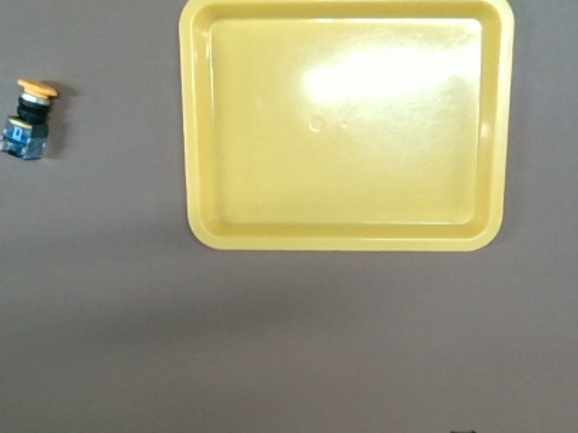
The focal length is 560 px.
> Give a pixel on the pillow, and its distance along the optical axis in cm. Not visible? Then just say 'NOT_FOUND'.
NOT_FOUND
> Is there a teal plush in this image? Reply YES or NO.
NO
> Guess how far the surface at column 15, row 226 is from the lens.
roughly 65.0cm
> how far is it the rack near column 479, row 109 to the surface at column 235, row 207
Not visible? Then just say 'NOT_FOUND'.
NOT_FOUND
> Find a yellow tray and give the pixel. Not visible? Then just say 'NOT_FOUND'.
column 346, row 119
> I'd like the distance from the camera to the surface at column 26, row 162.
roughly 63.7cm
